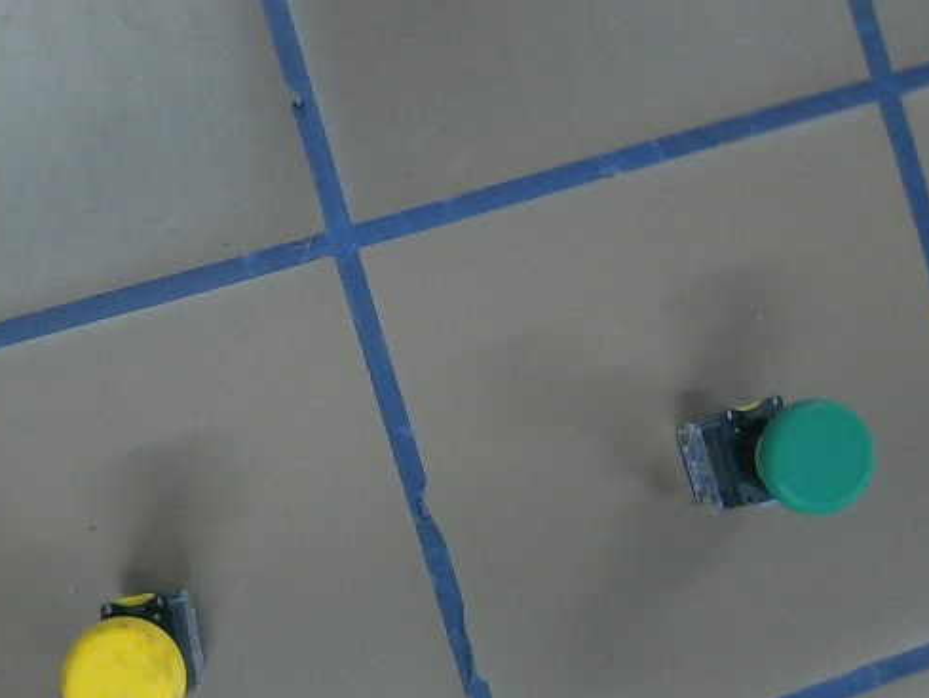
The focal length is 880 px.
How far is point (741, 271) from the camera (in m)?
0.367
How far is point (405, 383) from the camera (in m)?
0.360
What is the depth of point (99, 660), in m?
0.277
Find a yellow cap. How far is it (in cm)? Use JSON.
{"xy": [124, 670], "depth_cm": 27.7}
